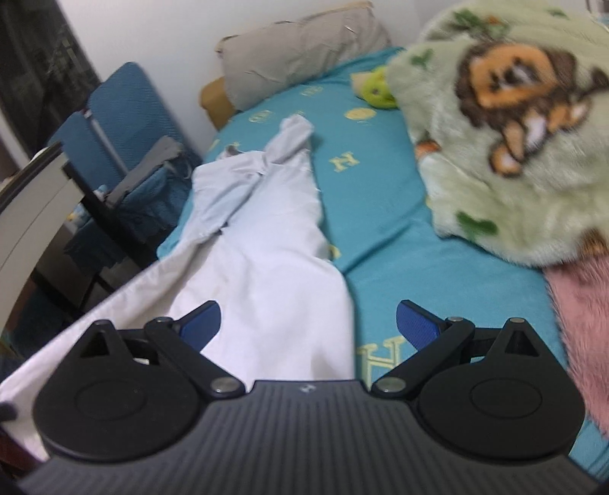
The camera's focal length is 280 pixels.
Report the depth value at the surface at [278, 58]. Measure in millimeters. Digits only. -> 916
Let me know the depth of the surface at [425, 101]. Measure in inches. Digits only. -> 13.8
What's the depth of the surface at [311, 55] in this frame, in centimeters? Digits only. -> 90.2
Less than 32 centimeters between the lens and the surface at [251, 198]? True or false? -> false
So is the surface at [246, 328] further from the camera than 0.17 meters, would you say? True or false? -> true
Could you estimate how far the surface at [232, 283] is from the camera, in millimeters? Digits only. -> 318
